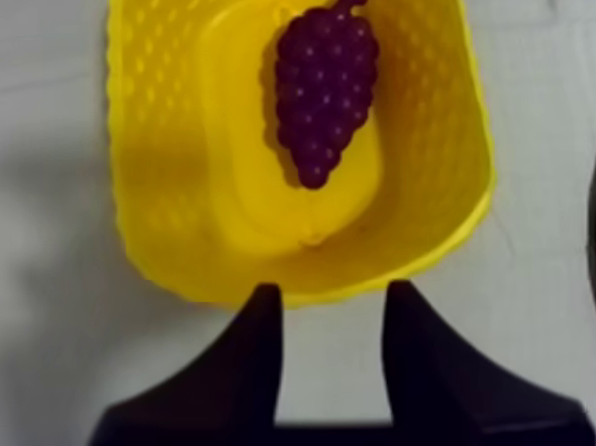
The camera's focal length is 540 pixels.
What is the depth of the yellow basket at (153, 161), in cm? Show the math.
Real size ~ 19.3 cm
Opposite edges: (108, 116), (487, 116)
Size in the image = 487 - 108 = 379 px
Distance from the camera = focal length * real size / size in the image = 540 * 19.3 / 379 = 27.5 cm
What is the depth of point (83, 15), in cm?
38.7
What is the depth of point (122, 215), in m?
0.256
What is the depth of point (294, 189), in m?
0.368
